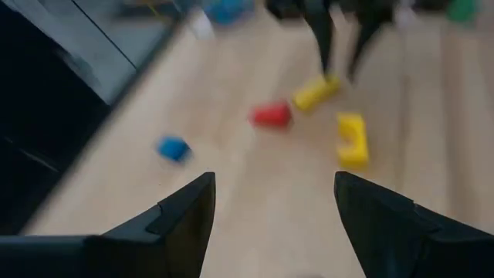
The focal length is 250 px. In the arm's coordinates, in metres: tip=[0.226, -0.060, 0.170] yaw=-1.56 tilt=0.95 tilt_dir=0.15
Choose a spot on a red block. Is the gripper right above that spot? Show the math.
Red block: at (272, 115)
Where the gripper would land: (293, 257)
Offset right in the picture ≈ -0.011 m
Offset up in the picture ≈ 0.183 m
Picture right, in the arm's axes = (cos(yaw), sin(yaw)) = (cos(-1.56), sin(-1.56)) = (0.011, -1.000)
Picture up, in the arm's axes = (-sin(yaw), cos(yaw)) = (1.000, 0.011)
Move = offset right × picture right + offset up × picture up = -0.011 × (0.011, -1.000) + 0.183 × (1.000, 0.011) = (0.183, 0.013) m
Target = tip + move = (0.226, -0.060) + (0.183, 0.013) = (0.409, -0.047) m
Distance to move = √(0.183² + 0.013²) = 0.183 m
Lined up (within 0.02 m)? 0.183 ≥ 0.02, so no
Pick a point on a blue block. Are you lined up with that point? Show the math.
Blue block: at (174, 149)
Where the gripper would land: (293, 257)
Offset right in the picture ≈ -0.157 m
Offset up in the picture ≈ 0.149 m
Picture right, in the arm's axes = (cos(yaw), sin(yaw)) = (cos(-1.56), sin(-1.56)) = (0.011, -1.000)
Picture up, in the arm's axes = (-sin(yaw), cos(yaw)) = (1.000, 0.011)
Move = offset right × picture right + offset up × picture up = -0.157 × (0.011, -1.000) + 0.149 × (1.000, 0.011) = (0.147, 0.159) m
Target = tip + move = (0.226, -0.060) + (0.147, 0.159) = (0.373, 0.099) m
Distance to move = √(0.147² + 0.159²) = 0.217 m
Lined up (within 0.02 m)? 0.217 ≥ 0.02, so no
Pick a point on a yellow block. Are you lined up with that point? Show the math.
Yellow block: at (314, 93)
Where the gripper would land: (293, 257)
Offset right in the picture ≈ 0.052 m
Offset up in the picture ≈ 0.216 m
Picture right, in the arm's axes = (cos(yaw), sin(yaw)) = (cos(-1.56), sin(-1.56)) = (0.011, -1.000)
Picture up, in the arm's axes = (-sin(yaw), cos(yaw)) = (1.000, 0.011)
Move = offset right × picture right + offset up × picture up = 0.052 × (0.011, -1.000) + 0.216 × (1.000, 0.011) = (0.217, -0.050) m
Target = tip + move = (0.226, -0.060) + (0.217, -0.050) = (0.443, -0.110) m
Distance to move = √(0.217² + (-0.050)²) = 0.223 m
Lined up (within 0.02 m)? 0.223 ≥ 0.02, so no
